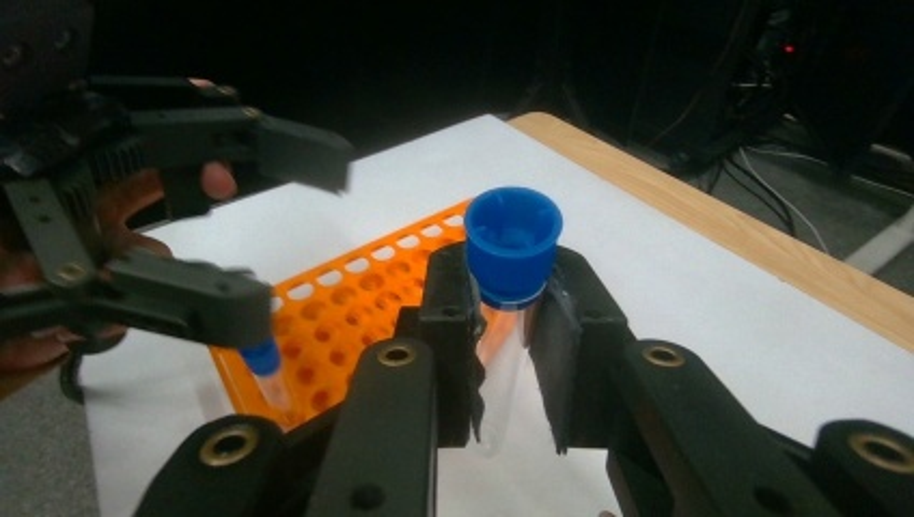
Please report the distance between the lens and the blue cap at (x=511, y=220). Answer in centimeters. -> 7 cm
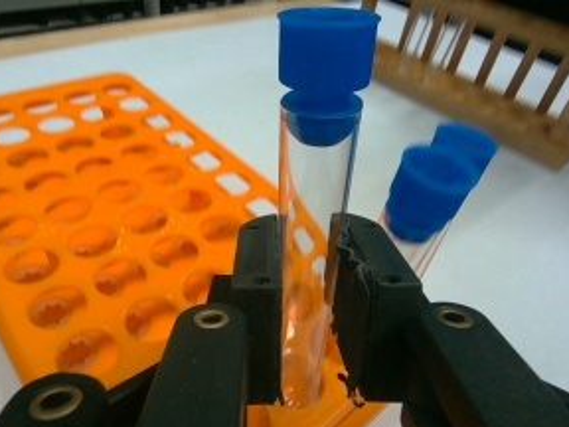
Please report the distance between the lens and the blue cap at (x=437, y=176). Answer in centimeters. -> 9 cm
